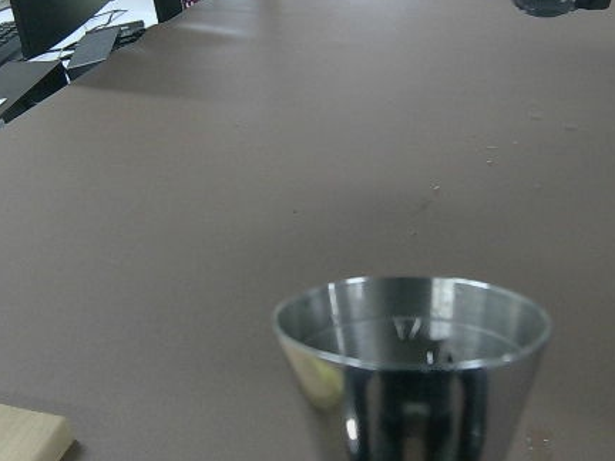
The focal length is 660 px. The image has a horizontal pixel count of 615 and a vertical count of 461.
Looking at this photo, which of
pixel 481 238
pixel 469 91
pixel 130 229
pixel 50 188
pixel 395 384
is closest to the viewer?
pixel 395 384

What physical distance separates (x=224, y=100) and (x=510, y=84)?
30.5 cm

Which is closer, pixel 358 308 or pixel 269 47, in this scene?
pixel 358 308

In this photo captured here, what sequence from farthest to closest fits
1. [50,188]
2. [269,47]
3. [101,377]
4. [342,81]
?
[269,47], [342,81], [50,188], [101,377]

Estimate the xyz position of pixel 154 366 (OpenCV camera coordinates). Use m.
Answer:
(-0.088, 0.078, 0.394)

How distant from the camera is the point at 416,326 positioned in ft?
0.45

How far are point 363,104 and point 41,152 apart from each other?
313 millimetres

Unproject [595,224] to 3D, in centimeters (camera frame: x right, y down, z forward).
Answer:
(20.9, -0.4, 46.9)

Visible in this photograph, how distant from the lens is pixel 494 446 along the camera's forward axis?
0.11m

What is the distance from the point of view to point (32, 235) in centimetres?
51.8

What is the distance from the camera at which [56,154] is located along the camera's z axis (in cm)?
63.0

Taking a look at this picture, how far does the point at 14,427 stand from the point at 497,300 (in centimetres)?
29.4

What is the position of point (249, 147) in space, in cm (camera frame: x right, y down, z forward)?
(-5.3, -7.7, 61.3)

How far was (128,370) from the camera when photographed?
393mm

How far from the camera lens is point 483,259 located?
448 mm

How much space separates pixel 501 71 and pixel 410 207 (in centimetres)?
29.4

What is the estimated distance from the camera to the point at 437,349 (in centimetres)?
13.5

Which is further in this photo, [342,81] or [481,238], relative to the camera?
[342,81]

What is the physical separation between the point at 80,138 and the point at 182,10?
0.42m

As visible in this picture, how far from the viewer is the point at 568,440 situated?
1.069 ft

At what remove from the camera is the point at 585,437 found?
0.33m

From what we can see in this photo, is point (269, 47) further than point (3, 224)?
Yes

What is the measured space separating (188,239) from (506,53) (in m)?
0.47
